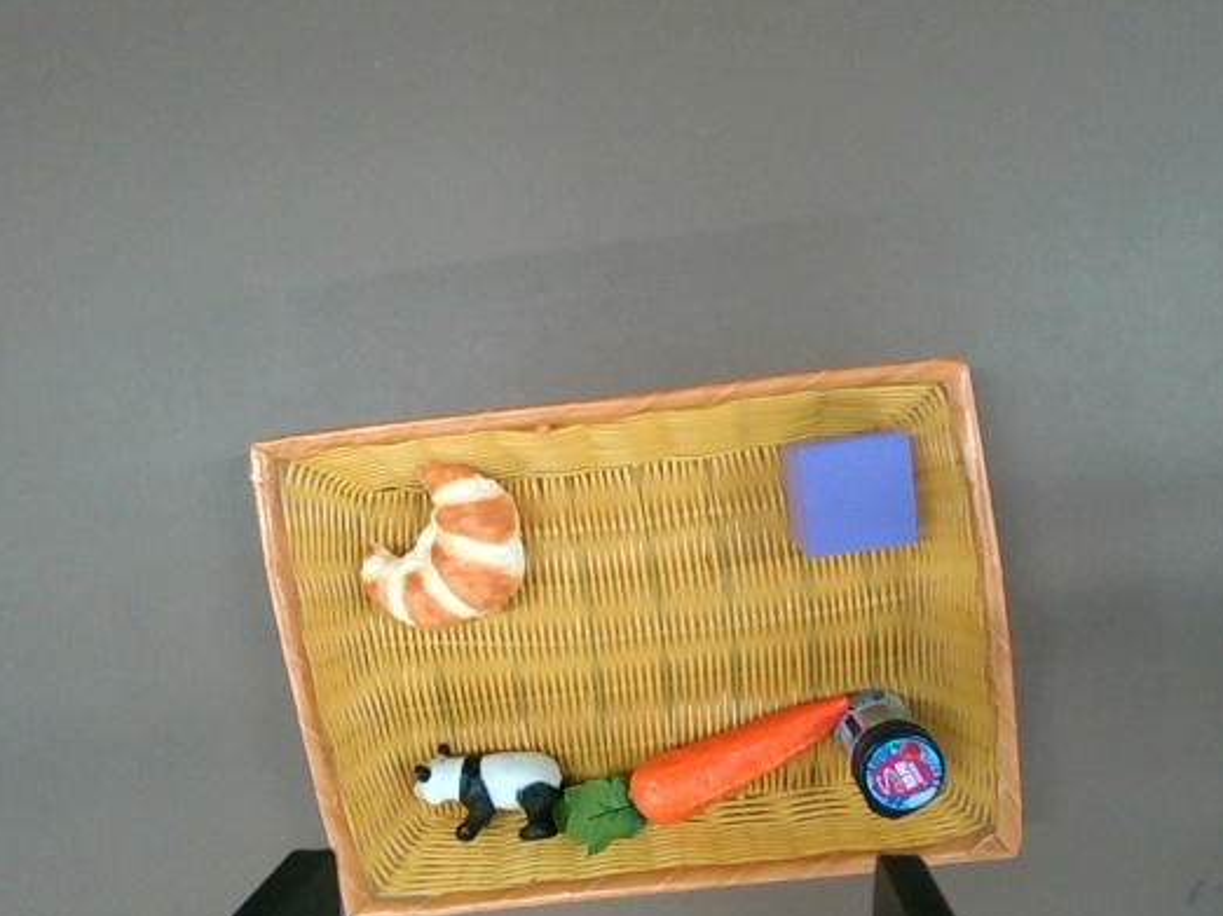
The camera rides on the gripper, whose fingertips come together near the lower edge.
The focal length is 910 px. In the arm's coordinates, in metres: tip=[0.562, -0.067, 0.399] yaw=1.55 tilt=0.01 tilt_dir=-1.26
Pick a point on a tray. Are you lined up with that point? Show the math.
Tray: at (668, 619)
Spot straight below the gripper: (654, 607)
Offset right in the picture: about 0.009 m
Offset up in the picture: about -0.008 m
Picture right, in the arm's axes = (cos(yaw), sin(yaw)) = (cos(1.55), sin(1.55)) = (0.021, 1.000)
Picture up, in the arm's axes = (-sin(yaw), cos(yaw)) = (-1.000, 0.021)
Move = offset right * picture right + offset up * picture up = 0.009 * (0.021, 1.000) + (-0.008) * (-1.000, 0.021) = (0.008, 0.009) m
Target = tip + move = (0.562, -0.067) + (0.008, 0.009) = (0.570, -0.058) m
Length of the move = sqrt(0.008^2 + 0.009^2) = 0.012 m
Lined up (within 0.02 m)? 0.012 < 0.02, so yes
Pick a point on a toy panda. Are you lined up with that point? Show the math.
Toy panda: at (523, 778)
Spot straight below the gripper: (654, 607)
Offset right in the picture: about -0.079 m
Offset up in the picture: about -0.098 m
Picture right, in the arm's axes = (cos(yaw), sin(yaw)) = (cos(1.55), sin(1.55)) = (0.021, 1.000)
Picture up, in the arm's axes = (-sin(yaw), cos(yaw)) = (-1.000, 0.021)
Move = offset right * picture right + offset up * picture up = -0.079 * (0.021, 1.000) + (-0.098) * (-1.000, 0.021) = (0.096, -0.081) m
Target = tip + move = (0.562, -0.067) + (0.096, -0.081) = (0.658, -0.148) m
Length of the move = sqrt(0.096^2 + (-0.081)^2) = 0.126 m
Lined up (within 0.02 m)? 0.126 >= 0.02, so no
